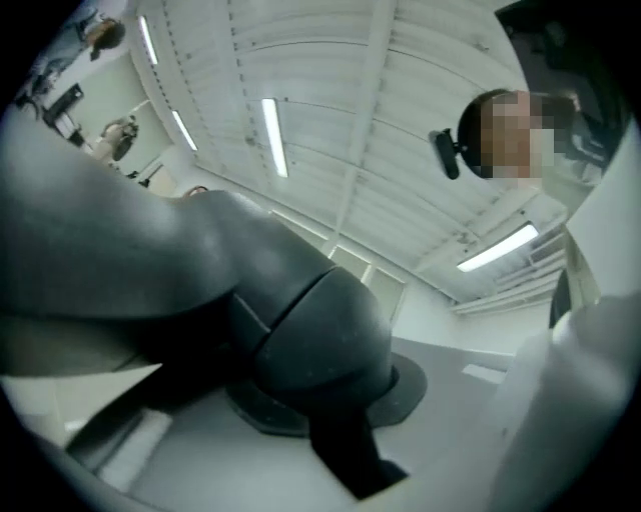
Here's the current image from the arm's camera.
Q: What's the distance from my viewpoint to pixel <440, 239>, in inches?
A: 76.0
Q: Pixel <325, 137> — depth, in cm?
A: 166.9
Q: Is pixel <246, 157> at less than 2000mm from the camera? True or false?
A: False
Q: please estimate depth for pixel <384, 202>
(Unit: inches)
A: 80.6
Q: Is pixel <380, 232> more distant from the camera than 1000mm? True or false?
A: True
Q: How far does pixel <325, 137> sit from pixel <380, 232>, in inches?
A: 70.9
